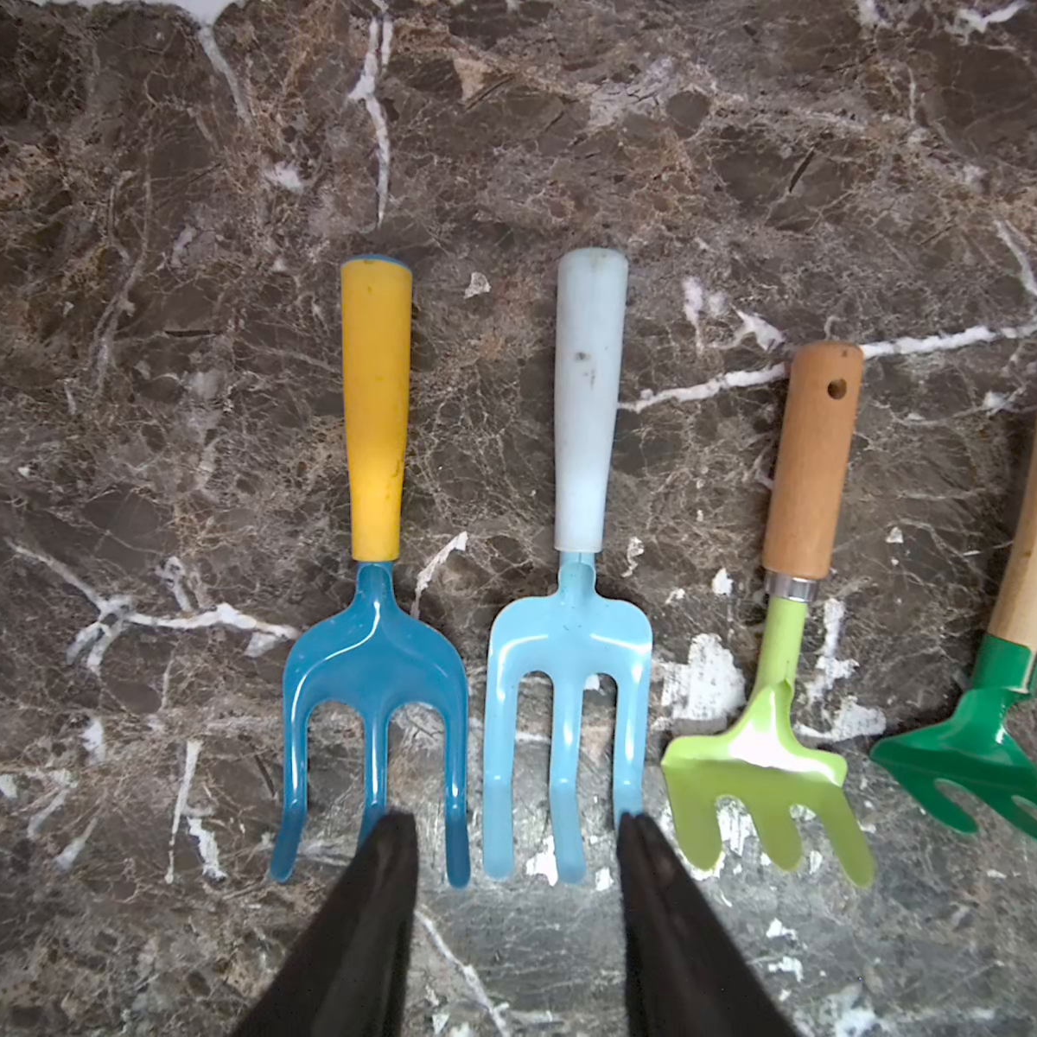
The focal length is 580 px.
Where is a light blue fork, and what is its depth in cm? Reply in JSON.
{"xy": [571, 635], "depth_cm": 22.1}
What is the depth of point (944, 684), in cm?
23.4
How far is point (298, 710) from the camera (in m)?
0.223
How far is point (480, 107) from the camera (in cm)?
22.4
